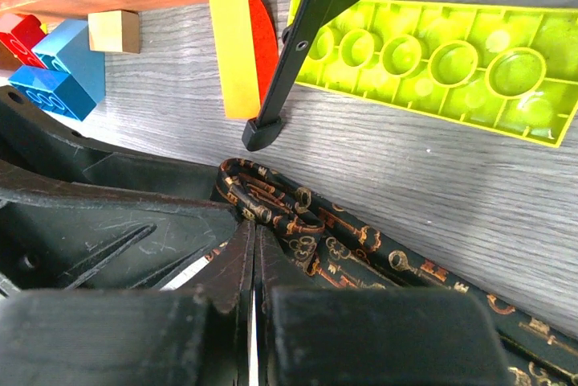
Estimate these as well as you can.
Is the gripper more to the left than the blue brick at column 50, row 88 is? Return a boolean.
False
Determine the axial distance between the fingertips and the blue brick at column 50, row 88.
Approx. 133mm
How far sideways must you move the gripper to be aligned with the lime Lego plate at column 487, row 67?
68mm right
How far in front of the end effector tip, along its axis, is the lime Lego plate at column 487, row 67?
Approx. 9mm
